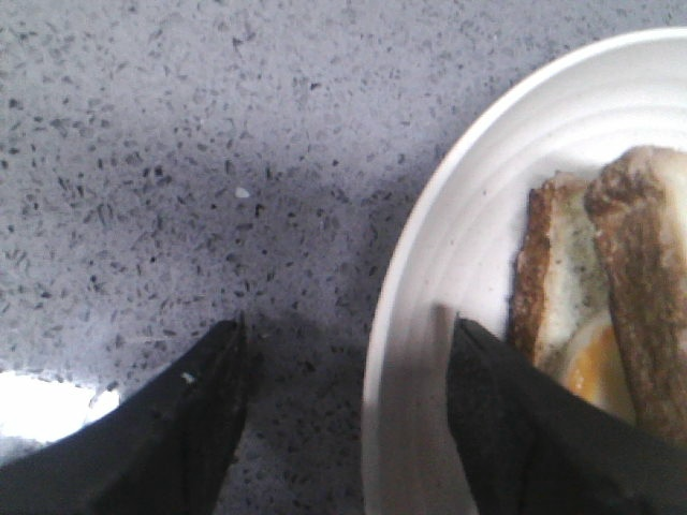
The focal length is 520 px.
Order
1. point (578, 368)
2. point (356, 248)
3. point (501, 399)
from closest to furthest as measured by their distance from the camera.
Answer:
point (501, 399) → point (578, 368) → point (356, 248)

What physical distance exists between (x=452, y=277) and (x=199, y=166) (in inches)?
2.72

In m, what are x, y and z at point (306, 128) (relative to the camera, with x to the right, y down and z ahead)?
(-0.010, -0.028, 0.138)

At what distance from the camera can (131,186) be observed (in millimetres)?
126

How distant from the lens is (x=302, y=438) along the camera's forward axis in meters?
0.125

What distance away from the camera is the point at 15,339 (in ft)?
0.381

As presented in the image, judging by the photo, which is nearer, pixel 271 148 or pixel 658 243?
pixel 658 243

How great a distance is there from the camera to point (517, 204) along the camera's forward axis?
141 millimetres

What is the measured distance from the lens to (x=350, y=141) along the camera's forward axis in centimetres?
14.0

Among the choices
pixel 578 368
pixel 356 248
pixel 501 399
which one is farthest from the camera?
pixel 356 248

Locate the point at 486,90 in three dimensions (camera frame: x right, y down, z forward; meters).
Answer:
(0.041, -0.041, 0.152)

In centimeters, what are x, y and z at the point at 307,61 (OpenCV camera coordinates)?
(-1.0, -4.6, 14.1)

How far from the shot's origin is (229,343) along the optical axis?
0.344 ft

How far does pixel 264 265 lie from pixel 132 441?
63 millimetres

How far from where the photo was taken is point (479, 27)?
0.154m

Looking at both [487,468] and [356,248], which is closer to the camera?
[487,468]

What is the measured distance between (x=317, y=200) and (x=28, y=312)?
0.070m

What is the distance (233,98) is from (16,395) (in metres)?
0.084

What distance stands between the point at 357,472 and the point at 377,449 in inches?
1.18

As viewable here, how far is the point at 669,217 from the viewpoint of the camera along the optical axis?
102mm

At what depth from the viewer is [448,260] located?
0.133 m

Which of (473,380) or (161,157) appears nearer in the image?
(473,380)

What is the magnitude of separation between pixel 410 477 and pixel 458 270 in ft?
0.164
